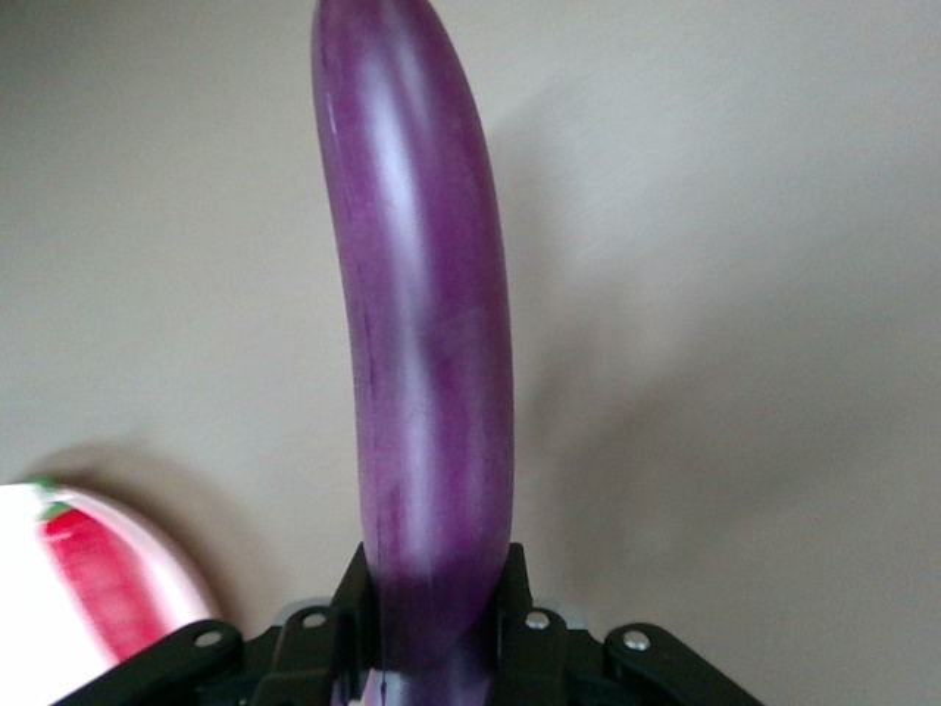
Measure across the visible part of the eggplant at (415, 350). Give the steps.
Actual size: about 3.2 cm
Edge pixels: (352, 357), (508, 342)
Size in the image = sqrt((508 - 352)^2 + (357 - 342)^2) = 157 px
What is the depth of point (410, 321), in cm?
10.6
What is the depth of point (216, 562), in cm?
31.2
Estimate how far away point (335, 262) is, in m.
0.272
